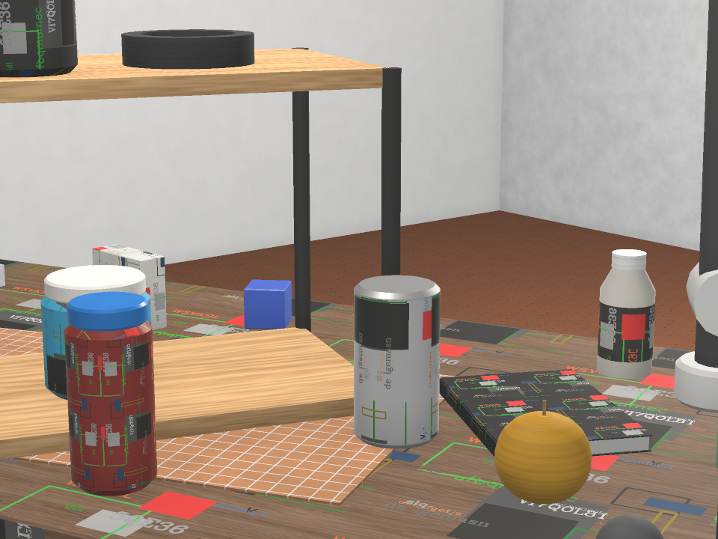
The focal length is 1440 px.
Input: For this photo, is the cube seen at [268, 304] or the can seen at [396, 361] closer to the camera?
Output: The can.
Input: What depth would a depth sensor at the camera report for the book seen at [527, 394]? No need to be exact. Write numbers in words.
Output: One hundred eighteen centimetres.
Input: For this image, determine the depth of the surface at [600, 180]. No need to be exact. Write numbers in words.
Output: Four hundred ninety-five centimetres.
